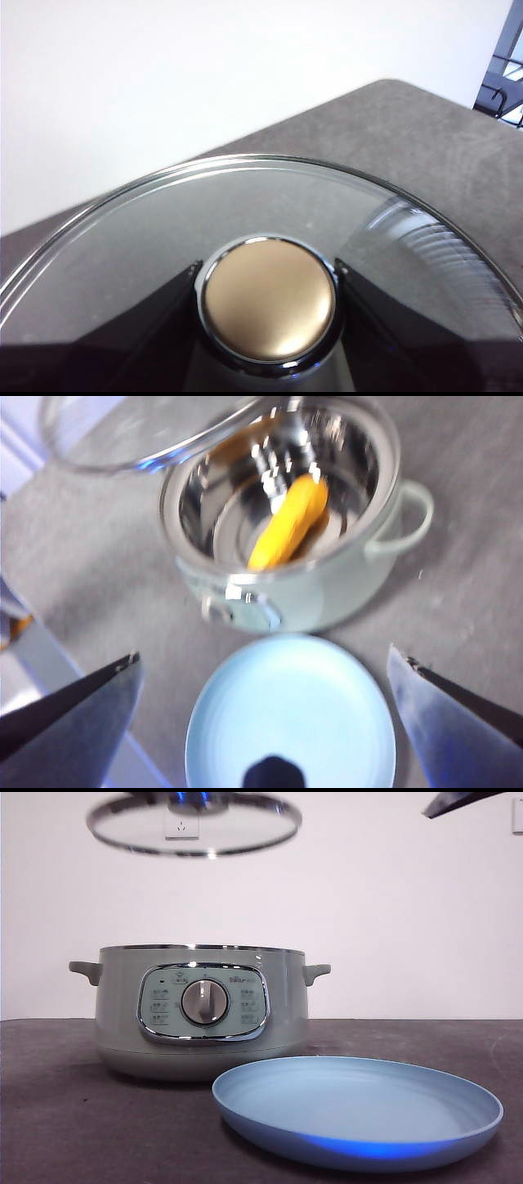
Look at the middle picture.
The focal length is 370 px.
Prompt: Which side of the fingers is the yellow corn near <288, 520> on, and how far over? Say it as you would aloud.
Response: twenty-two millimetres right

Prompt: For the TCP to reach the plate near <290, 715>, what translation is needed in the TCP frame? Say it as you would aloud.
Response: twenty-three millimetres right, then one hundred eighty millimetres down, then one hundred eighty-six millimetres forward

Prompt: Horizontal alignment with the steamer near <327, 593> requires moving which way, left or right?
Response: right

